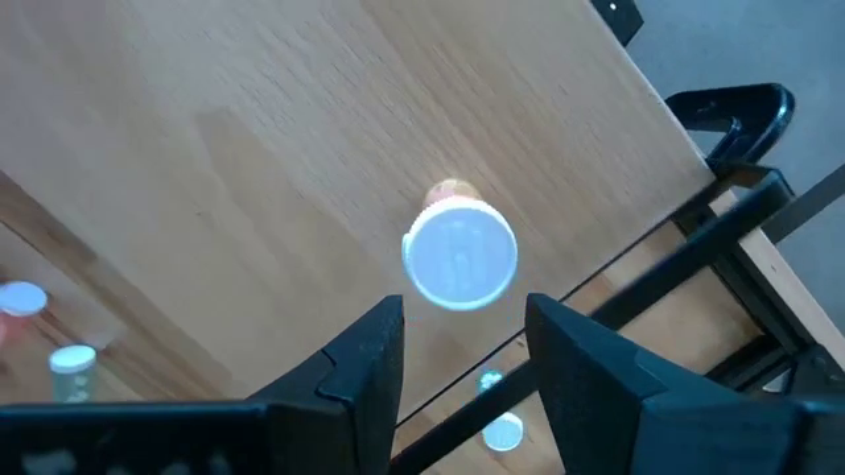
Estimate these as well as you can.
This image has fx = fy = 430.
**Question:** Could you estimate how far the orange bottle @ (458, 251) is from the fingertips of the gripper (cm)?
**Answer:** 2.0 centimetres.

